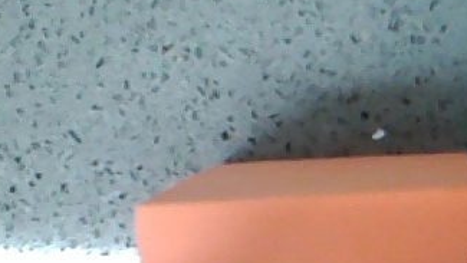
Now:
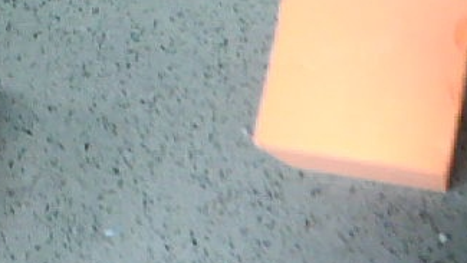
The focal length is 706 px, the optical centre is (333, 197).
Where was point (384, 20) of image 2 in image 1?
out of view
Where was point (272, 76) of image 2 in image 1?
out of view
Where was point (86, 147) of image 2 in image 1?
out of view
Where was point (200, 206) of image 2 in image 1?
out of view
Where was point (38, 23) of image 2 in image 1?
out of view
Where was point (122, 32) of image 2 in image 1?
out of view
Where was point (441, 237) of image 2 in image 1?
out of view
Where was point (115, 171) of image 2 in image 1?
out of view
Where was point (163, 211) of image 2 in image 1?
out of view
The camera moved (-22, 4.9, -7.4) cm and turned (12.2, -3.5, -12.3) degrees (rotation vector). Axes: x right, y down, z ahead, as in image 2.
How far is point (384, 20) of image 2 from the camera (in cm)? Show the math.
Same point in image 1: out of view, so can't triangulate
Estimated depth ≈ 21.8 cm
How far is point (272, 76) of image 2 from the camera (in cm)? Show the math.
Same point in image 1: out of view, so can't triangulate
Estimated depth ≈ 22.2 cm
